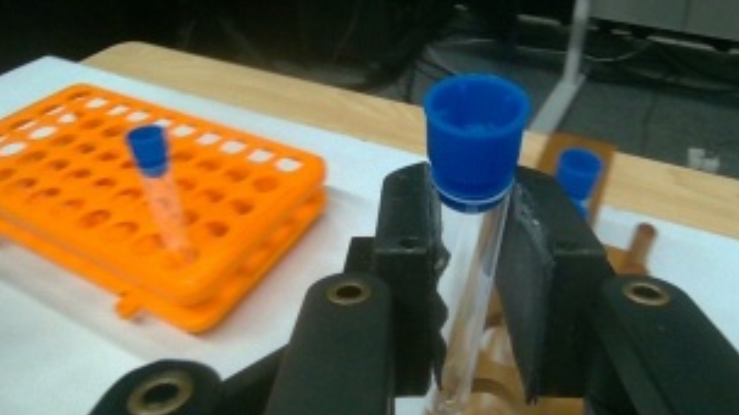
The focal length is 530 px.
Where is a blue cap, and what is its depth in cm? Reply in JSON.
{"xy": [476, 103], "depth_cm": 7.2}
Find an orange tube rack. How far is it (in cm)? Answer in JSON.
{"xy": [40, 176], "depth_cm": 32.4}
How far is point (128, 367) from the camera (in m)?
0.275
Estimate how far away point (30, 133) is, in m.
0.365
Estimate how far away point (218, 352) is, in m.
0.281
